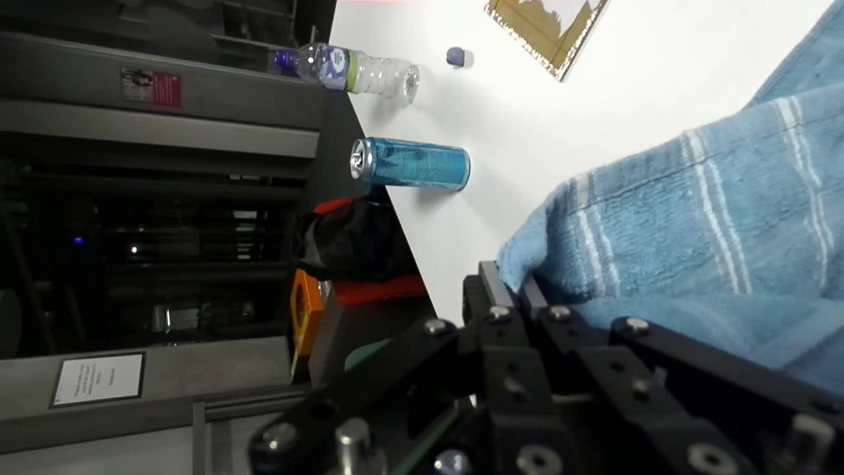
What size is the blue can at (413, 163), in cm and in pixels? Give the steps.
Real size ≈ 17.2 cm
Endpoints: (350, 159), (470, 168)
Apparent size = √((470 − 350)² + (168 − 159)²) = 120 px
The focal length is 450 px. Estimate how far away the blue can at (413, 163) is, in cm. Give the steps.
Distance = focal length × real size ÷ apparent size = 450 × 17.2 ÷ 120 = 64.5 cm
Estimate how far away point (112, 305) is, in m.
4.715
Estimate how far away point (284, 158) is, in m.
4.491
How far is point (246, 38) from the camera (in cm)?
387.8
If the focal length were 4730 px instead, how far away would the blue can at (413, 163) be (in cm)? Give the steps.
Distance = focal length × real size ÷ apparent size = 4730 × 17.2 ÷ 120 = 678.0 cm
